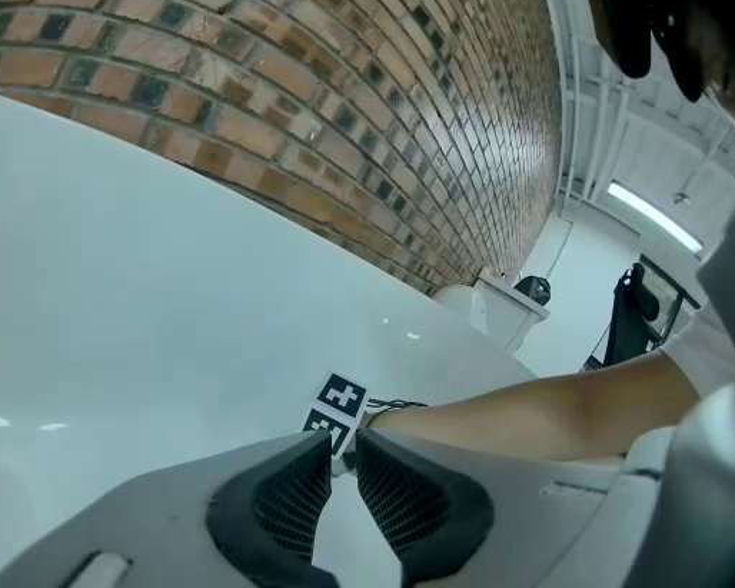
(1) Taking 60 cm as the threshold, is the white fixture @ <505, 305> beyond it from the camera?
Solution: yes
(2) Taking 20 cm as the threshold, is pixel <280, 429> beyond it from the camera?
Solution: yes
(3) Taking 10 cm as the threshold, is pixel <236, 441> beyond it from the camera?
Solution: yes
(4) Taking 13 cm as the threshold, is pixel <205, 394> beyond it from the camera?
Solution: yes
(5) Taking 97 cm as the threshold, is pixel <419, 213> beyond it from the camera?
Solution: no
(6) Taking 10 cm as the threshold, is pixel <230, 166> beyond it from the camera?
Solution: yes
